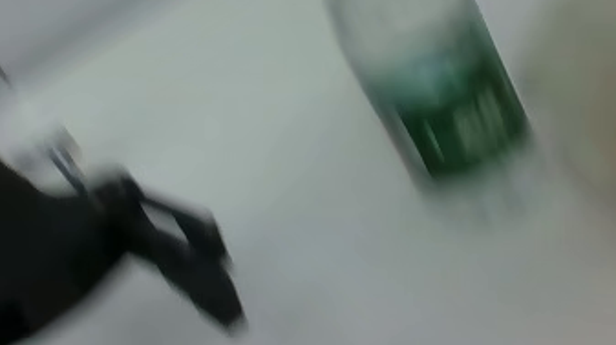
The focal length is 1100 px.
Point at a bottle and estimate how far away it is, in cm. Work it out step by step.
Location: (406, 19)
Edge pixels: (351, 64), (474, 3)
Size in the image = √((474 - 351)² + (64 - 3)²) = 137 px
True size ≈ 5.7 cm
Distance from the camera = focal length · true size / size in the image = 1100 · 5.7 / 137 = 45.8 cm
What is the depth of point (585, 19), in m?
0.506
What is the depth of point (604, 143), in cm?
44.3
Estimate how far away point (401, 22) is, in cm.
44.5
